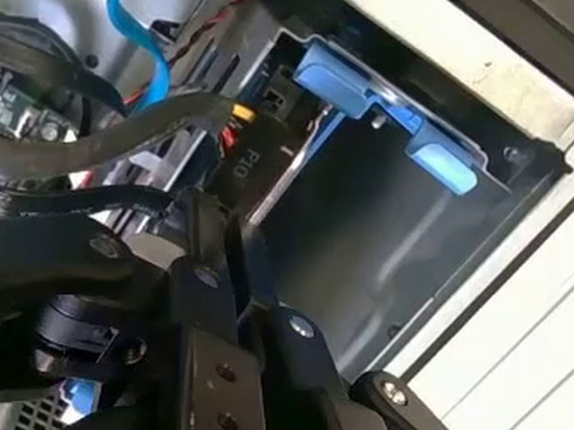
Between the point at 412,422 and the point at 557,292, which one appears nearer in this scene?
the point at 412,422

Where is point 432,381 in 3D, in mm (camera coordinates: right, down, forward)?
(78, 91, 379)

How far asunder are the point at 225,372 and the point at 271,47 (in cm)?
8.3

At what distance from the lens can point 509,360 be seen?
1.243ft

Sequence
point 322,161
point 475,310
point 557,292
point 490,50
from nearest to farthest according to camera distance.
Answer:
point 490,50 → point 475,310 → point 322,161 → point 557,292

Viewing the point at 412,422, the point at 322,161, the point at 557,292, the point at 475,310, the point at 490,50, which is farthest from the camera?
the point at 557,292

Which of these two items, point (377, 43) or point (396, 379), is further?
point (377, 43)

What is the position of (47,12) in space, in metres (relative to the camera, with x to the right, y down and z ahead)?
(-0.100, -0.084, 0.277)

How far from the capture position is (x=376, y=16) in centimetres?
13.7

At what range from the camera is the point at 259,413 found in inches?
3.49

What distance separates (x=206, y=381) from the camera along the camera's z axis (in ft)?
0.291

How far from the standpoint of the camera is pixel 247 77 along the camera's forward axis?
155 millimetres

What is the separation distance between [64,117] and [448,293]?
0.611 ft

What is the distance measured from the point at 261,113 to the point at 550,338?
0.899ft

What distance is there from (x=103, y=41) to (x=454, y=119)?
0.174m

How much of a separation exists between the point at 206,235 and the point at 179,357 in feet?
0.156

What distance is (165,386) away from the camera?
9.0 cm

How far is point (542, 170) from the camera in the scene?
162 millimetres

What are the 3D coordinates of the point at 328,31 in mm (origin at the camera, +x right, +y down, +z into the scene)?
(8, -39, 153)

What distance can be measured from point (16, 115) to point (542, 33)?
0.705ft

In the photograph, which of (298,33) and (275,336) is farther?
(298,33)

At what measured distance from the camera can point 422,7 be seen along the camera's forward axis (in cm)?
13.8

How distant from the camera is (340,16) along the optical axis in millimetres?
154
